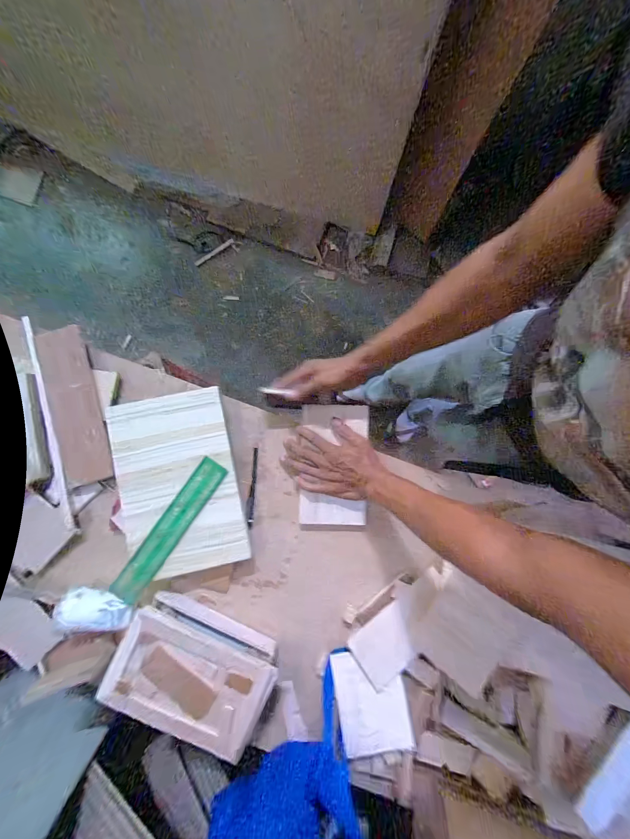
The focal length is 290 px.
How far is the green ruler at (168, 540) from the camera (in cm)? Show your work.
Opposite edges: (218, 463), (120, 599)
True size ≈ 27.3 cm
Size in the image = √((218 − 120)² + (599 − 463)²) = 168 px
Depth = focal length × true size ÷ size in the image = 290 × 27.3 ÷ 168 = 47.1 cm
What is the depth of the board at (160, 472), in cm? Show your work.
Opposite edges: (157, 397), (192, 573)
True size ≈ 29.4 cm
Size in the image = √((192 − 157)² + (573 − 397)²) = 179 px
Depth = focal length × true size ÷ size in the image = 290 × 29.4 ÷ 179 = 47.6 cm
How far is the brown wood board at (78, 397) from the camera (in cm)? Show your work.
Opposite edges: (57, 329), (93, 484)
True size ≈ 28.0 cm
Size in the image = √((93 − 57)² + (484 − 329)²) = 159 px
Depth = focal length × true size ÷ size in the image = 290 × 28.0 ÷ 159 = 51.1 cm
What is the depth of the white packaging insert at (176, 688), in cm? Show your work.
Opposite edges: (119, 641), (265, 707)
True size ≈ 24.7 cm
Size in the image = √((265 − 119)² + (707 − 641)²) = 160 px
Depth = focal length × true size ÷ size in the image = 290 × 24.7 ÷ 160 = 44.8 cm
